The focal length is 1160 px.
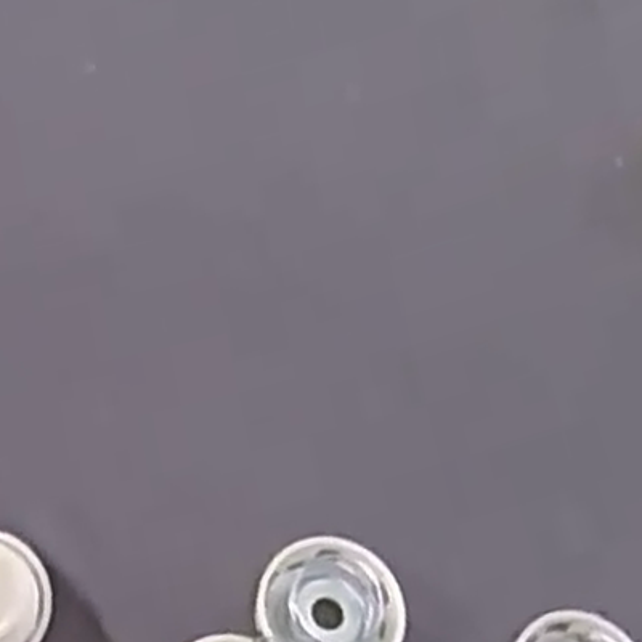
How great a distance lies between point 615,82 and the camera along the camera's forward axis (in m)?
0.703

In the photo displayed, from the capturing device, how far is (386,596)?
0.512 m

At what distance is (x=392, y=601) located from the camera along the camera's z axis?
0.510 meters

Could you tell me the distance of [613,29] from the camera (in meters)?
0.725

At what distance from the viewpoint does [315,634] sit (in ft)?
1.620
